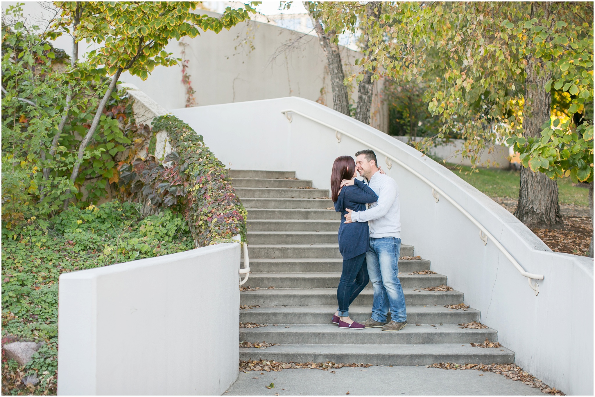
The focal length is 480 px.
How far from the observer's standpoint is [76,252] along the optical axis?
203 inches

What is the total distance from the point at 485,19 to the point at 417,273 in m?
3.24

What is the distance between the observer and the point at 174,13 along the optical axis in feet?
17.7

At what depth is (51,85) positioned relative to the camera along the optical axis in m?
5.64

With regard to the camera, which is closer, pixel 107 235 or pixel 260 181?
pixel 107 235

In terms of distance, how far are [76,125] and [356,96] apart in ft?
28.1

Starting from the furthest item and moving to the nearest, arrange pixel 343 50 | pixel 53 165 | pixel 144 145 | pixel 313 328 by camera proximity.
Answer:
pixel 343 50, pixel 144 145, pixel 53 165, pixel 313 328

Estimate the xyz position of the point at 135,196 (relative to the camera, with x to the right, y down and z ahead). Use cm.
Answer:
(-221, -3, 657)

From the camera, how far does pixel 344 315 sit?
452 cm

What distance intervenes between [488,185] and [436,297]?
807 cm

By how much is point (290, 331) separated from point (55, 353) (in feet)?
6.41

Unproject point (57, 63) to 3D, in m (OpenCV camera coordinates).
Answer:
(-3.54, -1.99, 7.09)

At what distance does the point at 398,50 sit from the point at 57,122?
4.19 metres

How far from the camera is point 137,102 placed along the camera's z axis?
7090mm

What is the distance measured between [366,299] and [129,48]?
12.6ft

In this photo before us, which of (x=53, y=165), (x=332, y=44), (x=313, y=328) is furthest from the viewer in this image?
(x=332, y=44)

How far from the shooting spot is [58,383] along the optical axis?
2.24 m

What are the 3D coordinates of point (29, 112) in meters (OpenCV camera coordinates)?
(-3.39, -1.09, 6.08)

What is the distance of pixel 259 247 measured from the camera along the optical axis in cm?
559

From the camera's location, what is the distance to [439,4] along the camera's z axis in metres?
5.88

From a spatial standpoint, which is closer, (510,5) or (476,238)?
(476,238)

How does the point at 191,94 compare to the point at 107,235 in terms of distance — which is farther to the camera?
the point at 191,94

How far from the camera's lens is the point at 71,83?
574 cm
